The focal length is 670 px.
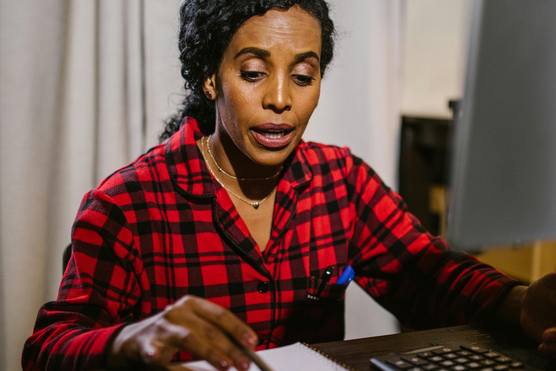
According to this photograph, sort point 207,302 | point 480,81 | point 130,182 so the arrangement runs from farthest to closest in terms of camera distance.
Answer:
point 130,182 → point 207,302 → point 480,81

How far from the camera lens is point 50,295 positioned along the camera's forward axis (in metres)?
1.88

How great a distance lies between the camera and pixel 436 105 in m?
2.69

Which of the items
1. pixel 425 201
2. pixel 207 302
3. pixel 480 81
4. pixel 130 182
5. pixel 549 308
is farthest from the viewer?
pixel 425 201

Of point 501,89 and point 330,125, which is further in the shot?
point 330,125

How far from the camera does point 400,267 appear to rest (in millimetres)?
1260

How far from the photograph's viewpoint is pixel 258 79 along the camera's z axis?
3.89ft

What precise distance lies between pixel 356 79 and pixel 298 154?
3.14ft

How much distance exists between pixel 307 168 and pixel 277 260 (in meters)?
0.21

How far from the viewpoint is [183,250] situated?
1.15 meters

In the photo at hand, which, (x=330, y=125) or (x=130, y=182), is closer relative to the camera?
(x=130, y=182)

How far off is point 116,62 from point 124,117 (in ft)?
0.51

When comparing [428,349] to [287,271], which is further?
[287,271]

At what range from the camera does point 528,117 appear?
52cm

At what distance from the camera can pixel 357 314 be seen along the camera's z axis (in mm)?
2239

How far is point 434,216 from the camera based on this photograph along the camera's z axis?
2.45 meters

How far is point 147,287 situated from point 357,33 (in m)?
1.37

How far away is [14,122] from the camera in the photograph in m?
1.78

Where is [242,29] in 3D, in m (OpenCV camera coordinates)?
(-0.06, -0.28, 1.20)

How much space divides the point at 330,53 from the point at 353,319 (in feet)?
3.69

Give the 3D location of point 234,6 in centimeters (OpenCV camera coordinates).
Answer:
(-8, -32, 120)

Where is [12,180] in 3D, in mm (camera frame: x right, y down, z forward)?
(-689, -13, 1800)

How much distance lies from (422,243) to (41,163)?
109 cm
